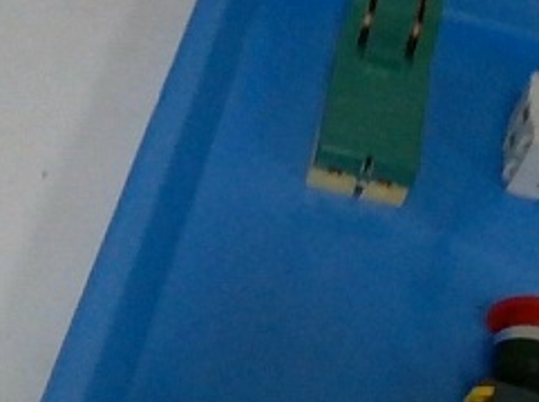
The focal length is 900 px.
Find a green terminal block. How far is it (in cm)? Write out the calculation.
Position in the image: (370, 130)
Edge pixels: (336, 49), (428, 70)
Apparent size = √((428 - 336)² + (70 - 49)²) = 94 px
Actual size ≈ 4.1 cm
Distance from the camera = focal length · actual size / apparent size = 900 · 4.1 / 94 = 39.3 cm
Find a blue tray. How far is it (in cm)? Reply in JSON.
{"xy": [276, 349], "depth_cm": 34.5}
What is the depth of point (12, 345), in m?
0.33
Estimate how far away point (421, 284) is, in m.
0.37
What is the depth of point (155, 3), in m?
0.43
